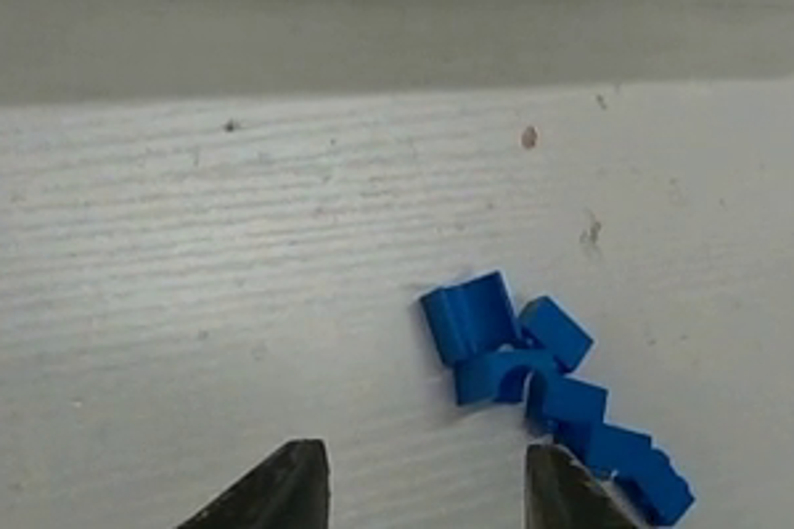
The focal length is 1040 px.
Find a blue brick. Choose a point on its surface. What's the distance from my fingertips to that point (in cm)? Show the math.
Where the fingertips would meet: pixel (439, 466), depth ≈ 14.9 cm
Blue brick: pixel (546, 326), depth ≈ 22.7 cm
Ahead = object depth - fingertip depth = 22.7 - 14.9 = 7.8 cm
Right of the fingertips ≈ 2.0 cm
Down from the fingertips ≈ -2.2 cm
Distance = √(ahead² + right² + down²) = √(7.8² + 2.0² + (-2.2)²) = 8.3 cm
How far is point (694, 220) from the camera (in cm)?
26.1
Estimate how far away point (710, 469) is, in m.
0.25
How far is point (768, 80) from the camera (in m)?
0.28
